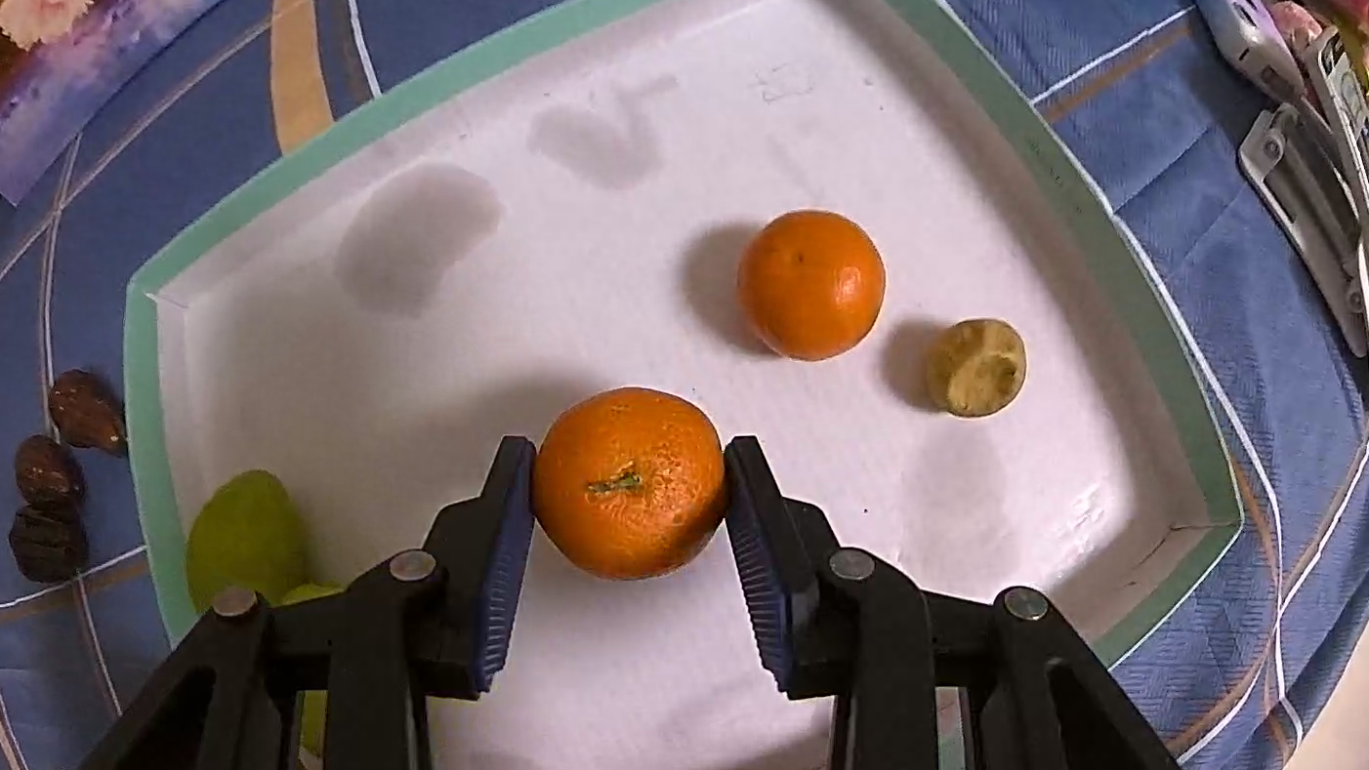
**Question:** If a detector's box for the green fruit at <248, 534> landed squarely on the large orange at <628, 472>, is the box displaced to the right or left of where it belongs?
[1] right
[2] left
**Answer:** [1]

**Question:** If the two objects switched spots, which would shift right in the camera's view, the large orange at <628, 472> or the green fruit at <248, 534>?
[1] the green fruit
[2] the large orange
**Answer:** [1]

